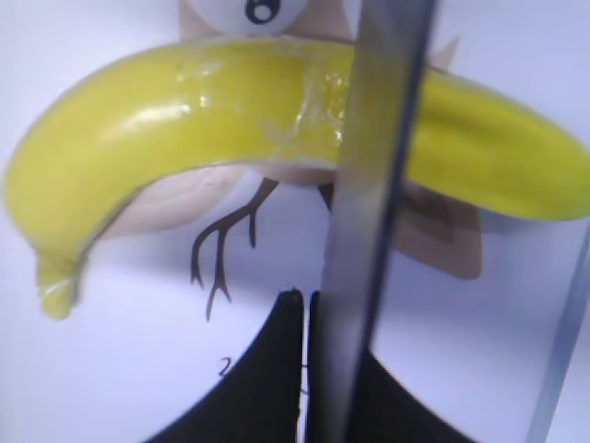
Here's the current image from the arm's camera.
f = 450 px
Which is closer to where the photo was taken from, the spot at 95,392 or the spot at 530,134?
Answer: the spot at 530,134
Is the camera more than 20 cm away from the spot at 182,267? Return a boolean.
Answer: false
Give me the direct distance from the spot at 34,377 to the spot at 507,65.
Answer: 20 cm
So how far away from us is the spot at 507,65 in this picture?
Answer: 15 cm
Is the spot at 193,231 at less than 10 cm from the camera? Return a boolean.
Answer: false
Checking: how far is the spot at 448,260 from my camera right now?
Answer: 17 cm
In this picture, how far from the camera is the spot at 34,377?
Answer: 17 cm
